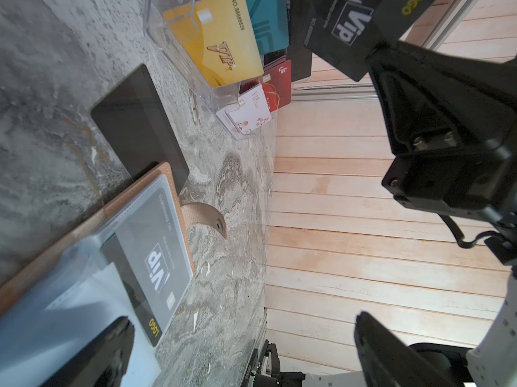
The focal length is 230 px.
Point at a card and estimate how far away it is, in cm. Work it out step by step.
Position in the image: (218, 41)
Edges: (185, 50), (252, 29)
Span in pixels = sqrt((252 - 185)^2 + (50 - 29)^2) = 70 px
Actual span ≈ 5.2 cm
Depth = focal length * actual span / span in pixels = 230 * 5.2 / 70 = 17.1 cm
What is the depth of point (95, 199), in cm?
11.3
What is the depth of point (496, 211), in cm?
12.7
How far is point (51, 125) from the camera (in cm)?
9.1
